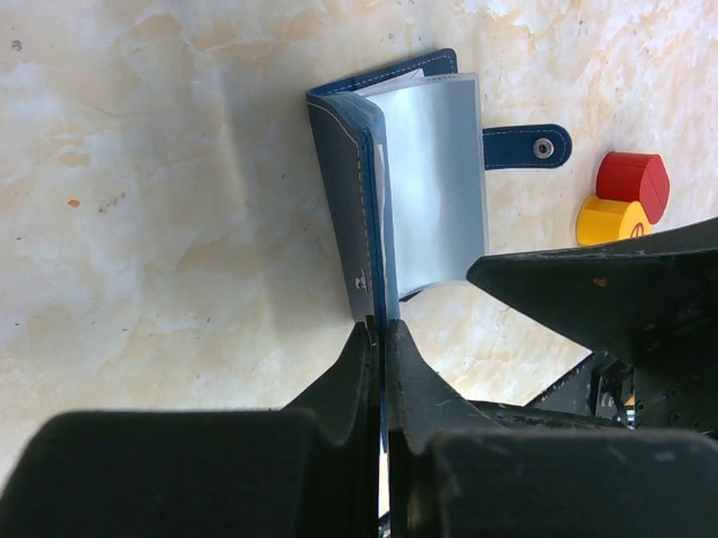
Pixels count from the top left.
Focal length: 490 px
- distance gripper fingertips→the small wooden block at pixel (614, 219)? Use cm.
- That's about 25 centimeters.
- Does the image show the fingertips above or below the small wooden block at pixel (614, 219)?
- In the image, the fingertips are below the small wooden block at pixel (614, 219).
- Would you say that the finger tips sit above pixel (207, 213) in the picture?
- No.
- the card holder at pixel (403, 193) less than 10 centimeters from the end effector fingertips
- yes
